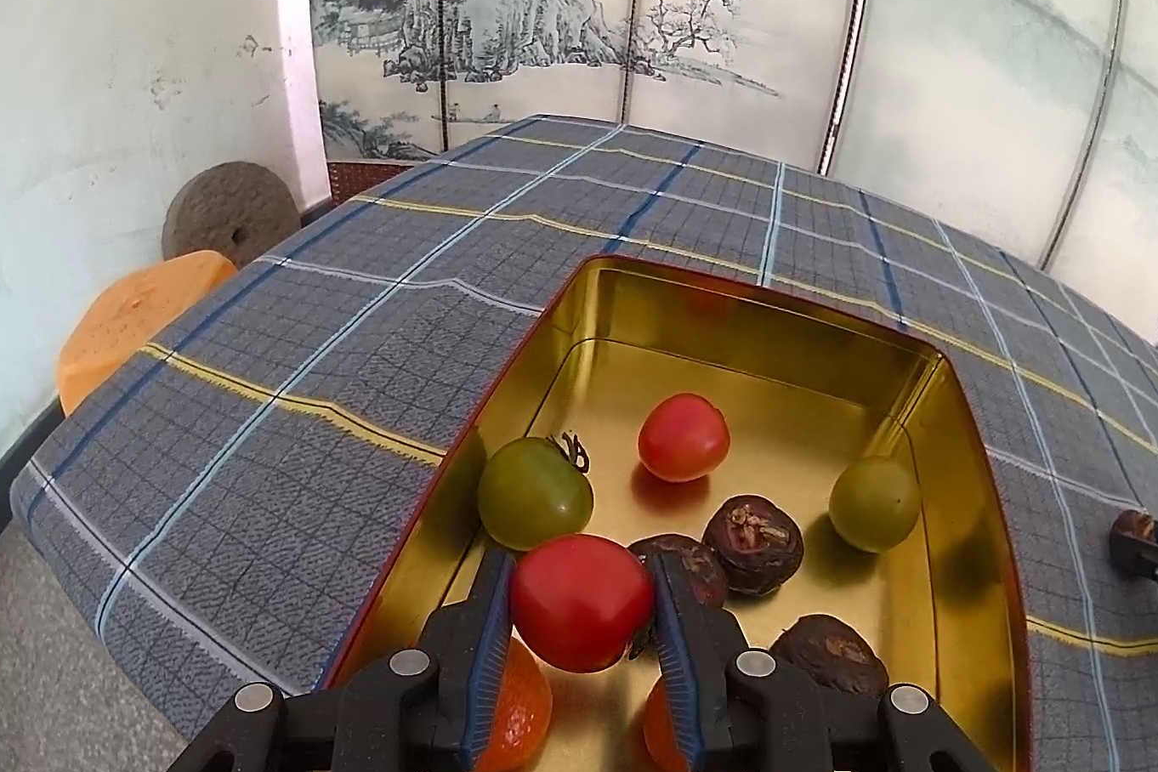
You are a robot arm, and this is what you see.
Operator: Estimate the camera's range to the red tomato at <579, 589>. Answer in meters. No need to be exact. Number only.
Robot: 0.10
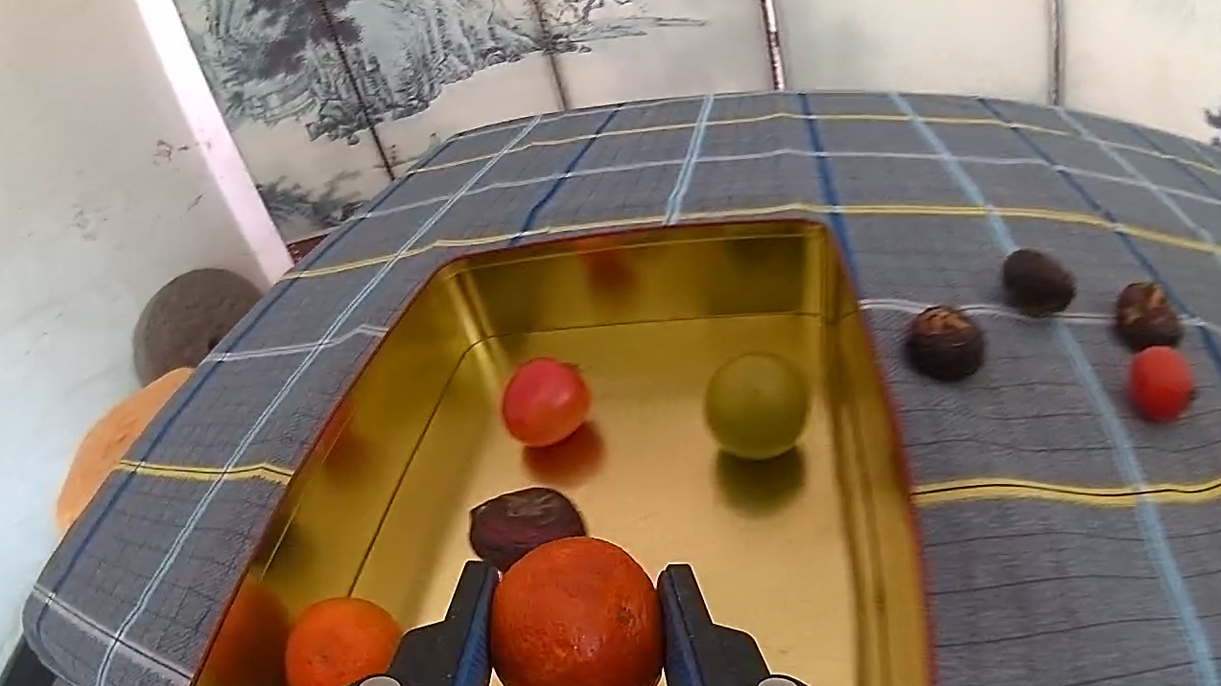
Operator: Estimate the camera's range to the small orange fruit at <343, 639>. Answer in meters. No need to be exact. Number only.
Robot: 0.15
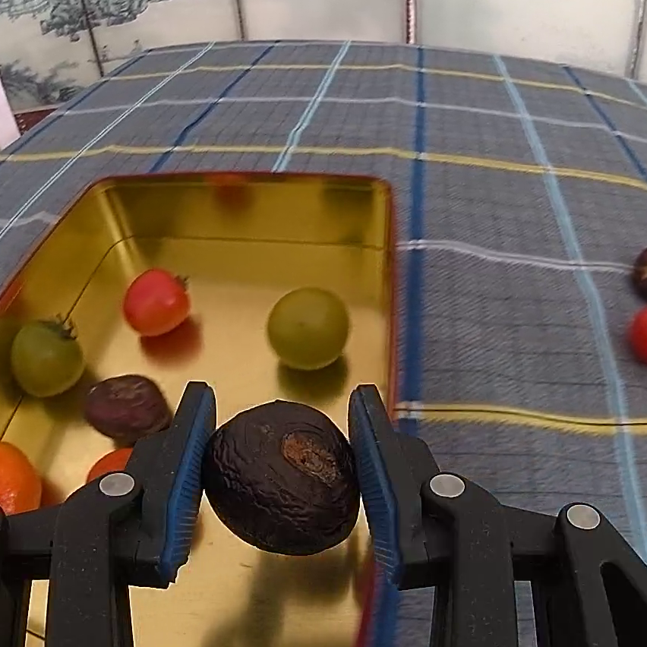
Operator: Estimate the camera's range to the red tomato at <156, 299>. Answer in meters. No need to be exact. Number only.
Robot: 0.22
